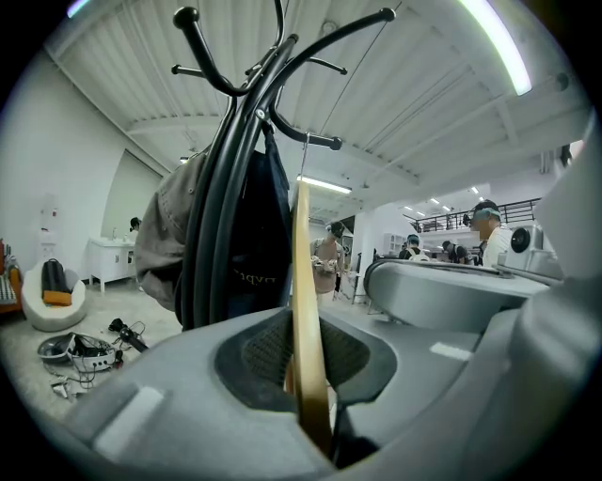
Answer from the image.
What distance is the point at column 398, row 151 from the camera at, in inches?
74.0 inches or so.

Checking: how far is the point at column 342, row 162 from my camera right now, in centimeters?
The camera is 250.7 centimeters from the point at column 342, row 162.

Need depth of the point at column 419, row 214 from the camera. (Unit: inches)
Roughly 142.0 inches.

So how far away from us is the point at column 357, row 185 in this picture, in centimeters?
Roughly 318.7 centimeters from the viewpoint.

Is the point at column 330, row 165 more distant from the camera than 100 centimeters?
yep

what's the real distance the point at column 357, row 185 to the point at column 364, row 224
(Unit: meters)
That's roughly 1.198 meters.

